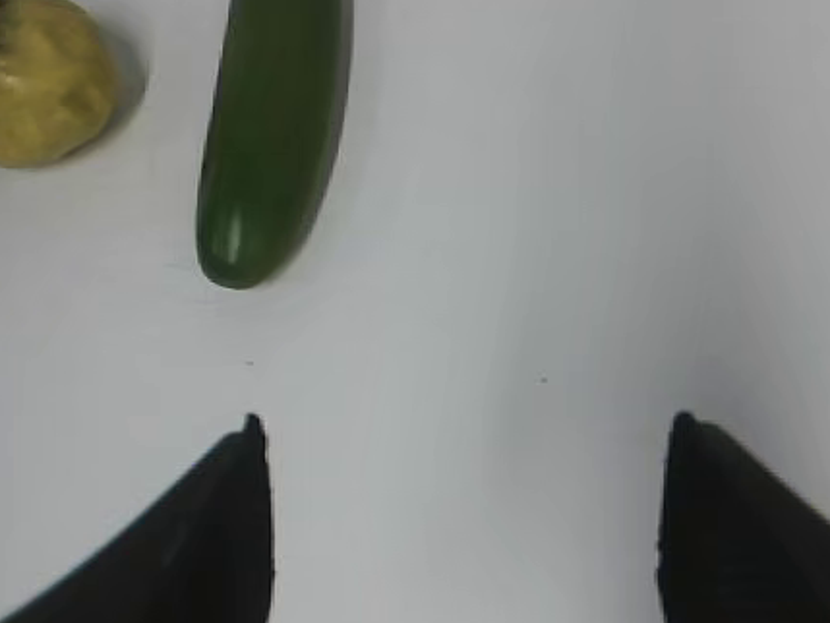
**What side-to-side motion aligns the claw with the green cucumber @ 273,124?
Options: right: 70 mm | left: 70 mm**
left: 70 mm

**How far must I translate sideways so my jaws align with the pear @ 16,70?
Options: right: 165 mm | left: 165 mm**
left: 165 mm

